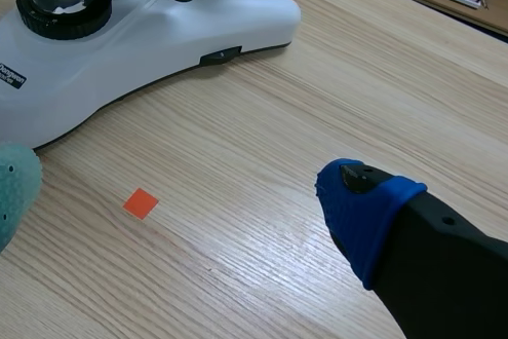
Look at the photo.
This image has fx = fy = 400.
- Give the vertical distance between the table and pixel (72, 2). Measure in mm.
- 87 mm
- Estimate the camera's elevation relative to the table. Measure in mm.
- 282 mm
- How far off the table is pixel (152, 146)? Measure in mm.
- 0 mm
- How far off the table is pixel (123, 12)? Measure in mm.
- 71 mm
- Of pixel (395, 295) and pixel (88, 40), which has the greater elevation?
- pixel (395, 295)
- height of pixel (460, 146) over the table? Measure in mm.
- 0 mm
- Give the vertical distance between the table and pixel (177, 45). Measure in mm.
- 44 mm
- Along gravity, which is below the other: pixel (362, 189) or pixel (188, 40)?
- pixel (188, 40)
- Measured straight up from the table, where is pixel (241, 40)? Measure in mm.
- 27 mm
